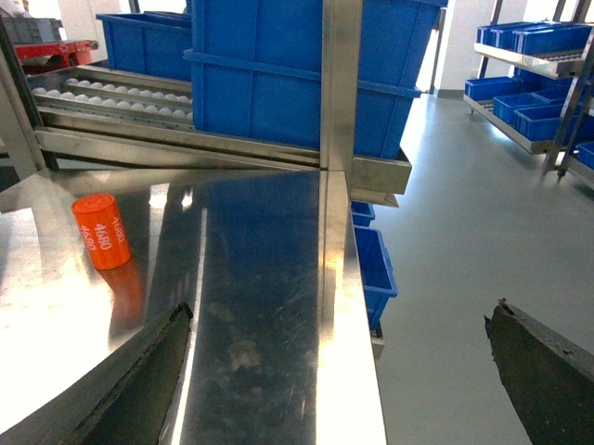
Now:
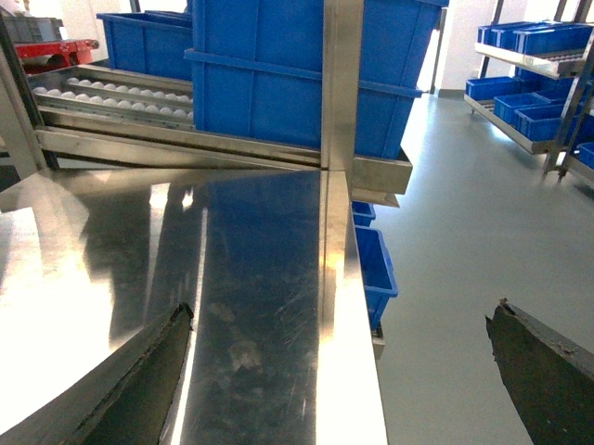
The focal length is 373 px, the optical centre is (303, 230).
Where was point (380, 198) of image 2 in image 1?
[380, 198]
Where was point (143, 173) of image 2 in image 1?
[142, 174]
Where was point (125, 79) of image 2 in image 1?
[125, 79]
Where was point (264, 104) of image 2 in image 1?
[264, 104]
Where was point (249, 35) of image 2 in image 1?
[248, 36]
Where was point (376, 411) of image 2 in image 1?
[375, 410]
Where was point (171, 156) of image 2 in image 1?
[170, 156]
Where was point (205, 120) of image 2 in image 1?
[205, 121]
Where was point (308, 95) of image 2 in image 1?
[307, 95]
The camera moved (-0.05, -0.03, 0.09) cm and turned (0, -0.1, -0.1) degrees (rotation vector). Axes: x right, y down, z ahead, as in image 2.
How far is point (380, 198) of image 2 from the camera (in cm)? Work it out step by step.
Same point in image 1: (380, 198)
Lens distortion: small
Without the rotation = (380, 198) rotated by (0, 0.1, 0.1) degrees = (381, 198)
Parallax in x = 381 - 380 = 1 px, too small to triangulate
Estimated depth ≈ 83.5 cm
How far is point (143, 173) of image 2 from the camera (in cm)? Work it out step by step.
Same point in image 1: (142, 174)
Lens distortion: small
Without the rotation = (142, 174) rotated by (0, 0.1, 0.1) degrees = (143, 174)
Parallax in y = 174 - 173 = 1 px, too small to triangulate
Estimated depth ≈ 73.2 cm
